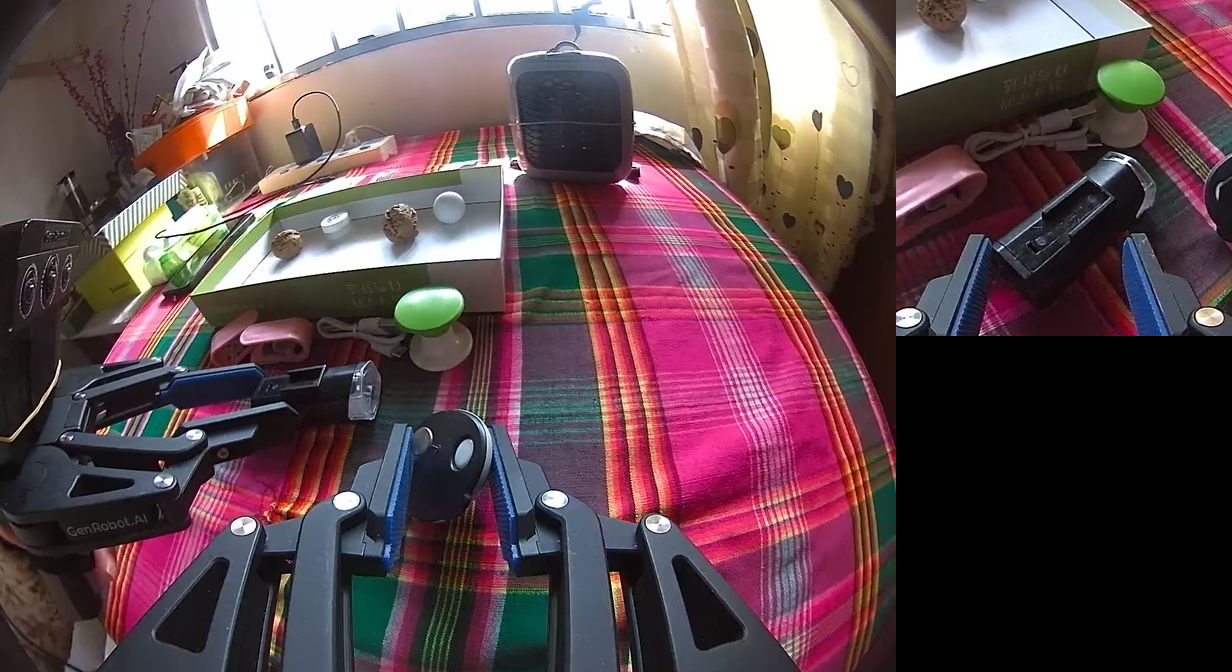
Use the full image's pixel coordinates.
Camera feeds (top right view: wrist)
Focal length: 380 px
**Question:** Is the black flashlight seen at (1077,222) small enough across to fit a 10 mm opening? Format: JSON
**Answer:** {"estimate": false}

**Question:** how far away is the shallow green box seen at (911,105) from the camera in this shot
Use mm. Format: JSON
**Answer:** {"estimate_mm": 138}

**Question:** Estimate the camera's range to the black flashlight seen at (1077,222). Use mm. Format: JSON
**Answer:** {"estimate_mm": 128}

